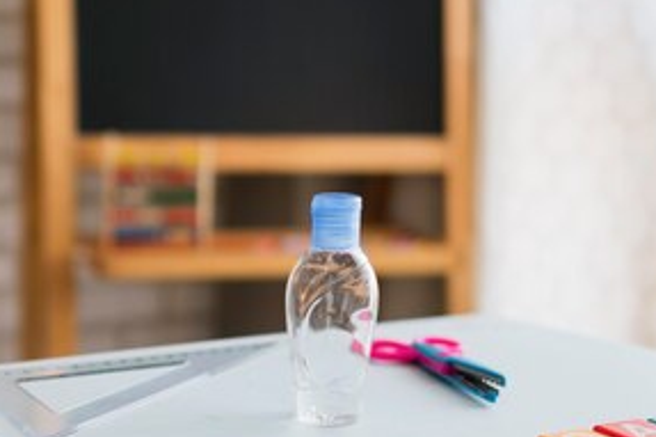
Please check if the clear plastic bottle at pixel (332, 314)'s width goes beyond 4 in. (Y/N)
N
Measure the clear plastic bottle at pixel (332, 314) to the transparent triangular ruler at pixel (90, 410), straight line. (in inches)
6.1 in
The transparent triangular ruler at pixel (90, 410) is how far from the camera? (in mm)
832 mm
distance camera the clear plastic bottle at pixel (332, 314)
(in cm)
91.4 cm
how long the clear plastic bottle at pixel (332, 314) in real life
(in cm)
11.6 cm
